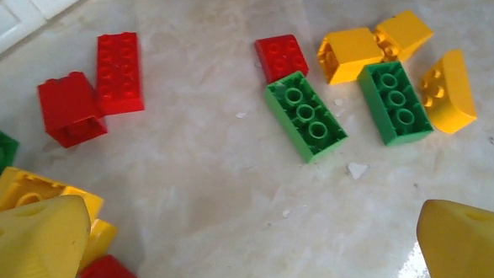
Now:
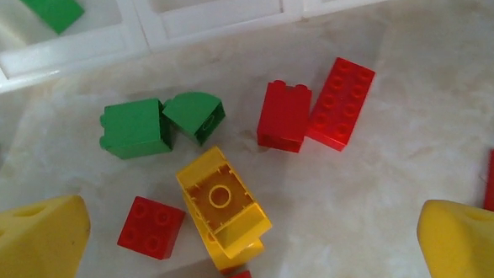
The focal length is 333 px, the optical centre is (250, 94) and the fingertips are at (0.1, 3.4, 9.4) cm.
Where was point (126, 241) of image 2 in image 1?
out of view
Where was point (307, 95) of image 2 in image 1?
[81, 77]
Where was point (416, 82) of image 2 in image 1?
[178, 26]
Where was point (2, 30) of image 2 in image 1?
out of view
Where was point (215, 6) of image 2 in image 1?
out of view
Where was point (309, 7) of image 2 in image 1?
[45, 6]
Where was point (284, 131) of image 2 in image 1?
[73, 117]
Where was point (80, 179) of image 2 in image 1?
out of view
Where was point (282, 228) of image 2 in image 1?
[125, 200]
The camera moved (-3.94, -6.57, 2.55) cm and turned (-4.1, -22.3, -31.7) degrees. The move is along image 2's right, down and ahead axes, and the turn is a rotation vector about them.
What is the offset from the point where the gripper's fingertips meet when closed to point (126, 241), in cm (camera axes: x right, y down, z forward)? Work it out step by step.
Same point in image 1: out of view, so can't triangulate
Depth by eye ≈ 20.5 cm
Right of the camera = (x − centre x) × depth ÷ focal length = (126 − 250) × 20.5 ÷ 333 = -7.6 cm
Down from the camera = (y − centre y) × depth ÷ focal length = (241 − 94) × 20.5 ÷ 333 = 9.0 cm
From the fingertips = (right, down, depth) − fingertips = (-7.6, 9.0, 20.5) − (0.1, 3.4, 9.4) = (-7.7, 5.6, 11.1) cm
Would closing now pinch that exact spot? no
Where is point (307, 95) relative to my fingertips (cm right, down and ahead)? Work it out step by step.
Same point in image 1: (81, 77)
Lens distortion: small
Without the rotation = (81, 77) rotated by (4.1, 22.3, 31.7) degrees = (253, 11)
Disparity in y = 11 − 95 = -84 px
Pixels from centre = 11 − 94 = -83 px
Depth = (focal length × move down − pixels from centre × move ahead) ÷ disparity = (333 × (-6.57) − (-83) × 2.55) ÷ (-84) = (-2187.81 − (-211.65)) ÷ (-84) = -1976.16 ÷ (-84) = 23.5 cm
Right of the camera = (x − centre x) × depth ÷ focal length = (307 − 250) × 23.5 ÷ 333 = 4.0 cm
Down from the camera = (y − centre y) × depth ÷ focal length = (95 − 94) × 23.5 ÷ 333 = 0.1 cm
From the fingertips = (right, down, depth) − fingertips = (4.0, 0.1, 23.5) − (0.1, 3.4, 9.4) = (3.9, -3.3, 14.1) cm
Would closing now pinch that exact spot? no
